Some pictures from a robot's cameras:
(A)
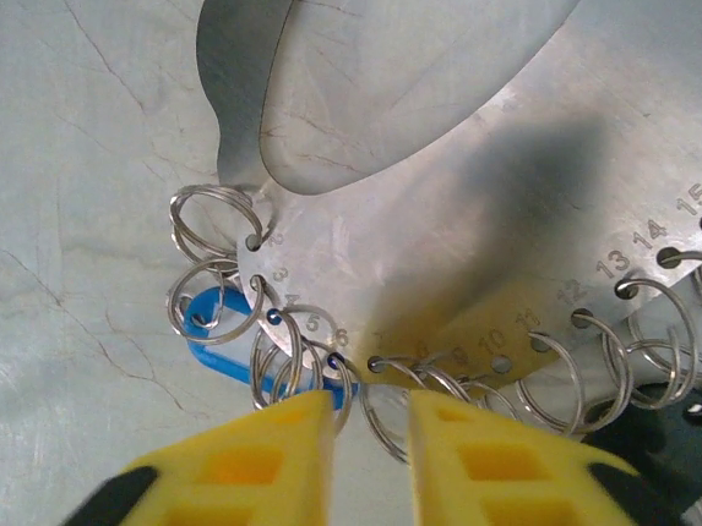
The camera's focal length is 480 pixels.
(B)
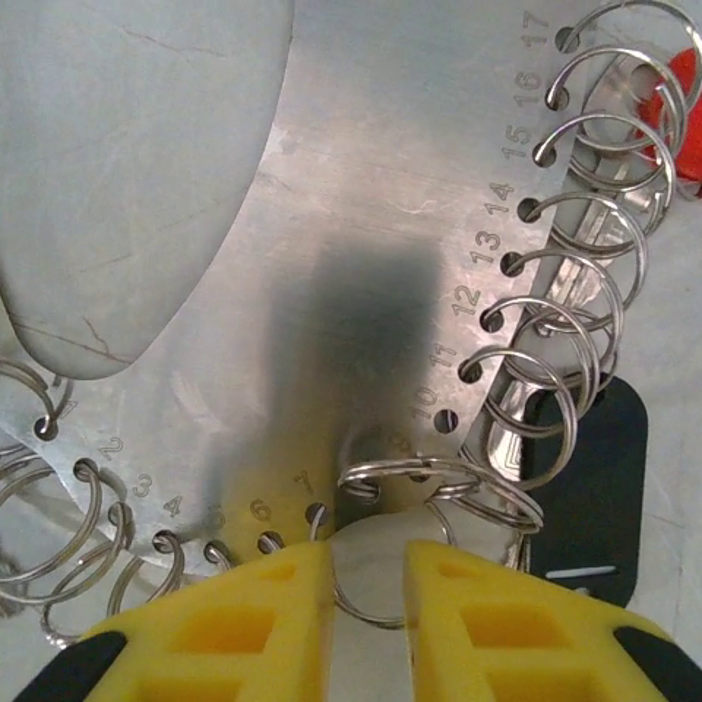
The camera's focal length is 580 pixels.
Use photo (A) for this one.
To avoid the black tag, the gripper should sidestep left.
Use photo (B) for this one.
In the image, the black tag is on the right.
